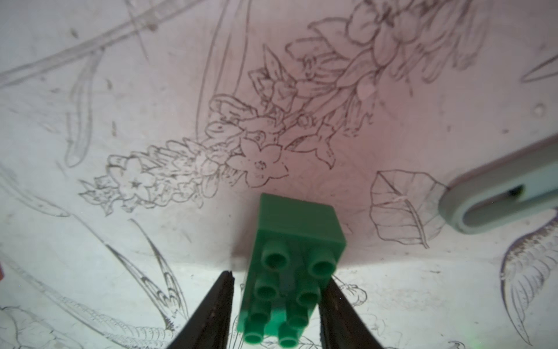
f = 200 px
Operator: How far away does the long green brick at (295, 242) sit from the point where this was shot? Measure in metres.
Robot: About 0.070 meters.
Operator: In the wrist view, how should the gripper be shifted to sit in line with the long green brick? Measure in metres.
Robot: Adjust 0.007 meters right and 0.035 meters up.
